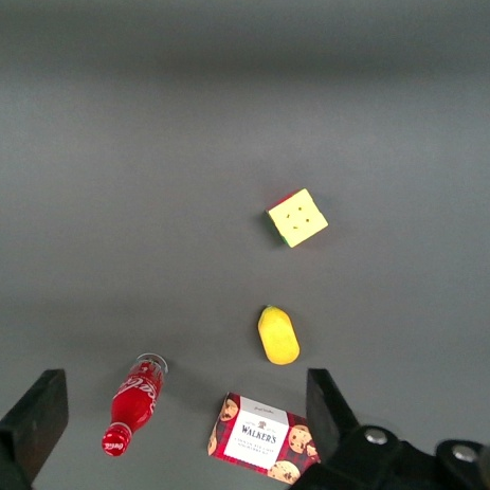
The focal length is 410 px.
(1) How much do the fingers need to go left or right to get in line with the bottle at x=133, y=402?
A) left by 0.081 m
B) right by 0.081 m
Solution: A)
(2) Left/right offset of the red cap at x=116, y=436 with respect to the end effector?
A) left by 0.090 m
B) right by 0.090 m
Solution: A)
